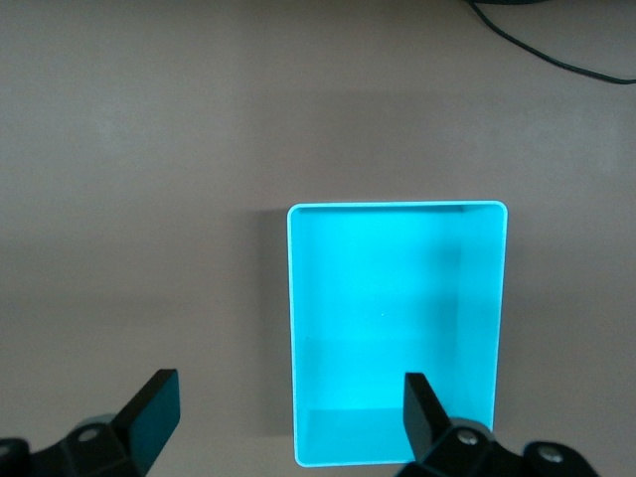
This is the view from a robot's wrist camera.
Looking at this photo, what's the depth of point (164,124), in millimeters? The depth is 495 millimeters.
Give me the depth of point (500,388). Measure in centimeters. About 56.2 centimeters.
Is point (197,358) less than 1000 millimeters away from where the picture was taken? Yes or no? Yes
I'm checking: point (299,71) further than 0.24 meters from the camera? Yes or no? Yes
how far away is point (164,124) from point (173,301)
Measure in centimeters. Roughly 23.7 centimeters.
